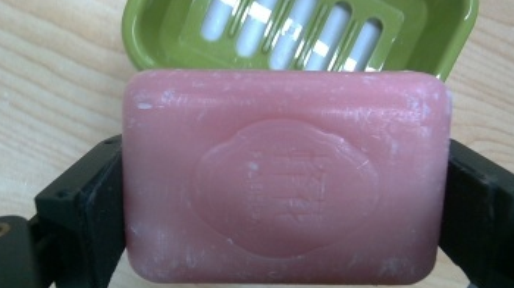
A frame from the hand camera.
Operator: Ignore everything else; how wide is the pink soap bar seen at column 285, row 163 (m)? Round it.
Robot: Around 0.05 meters
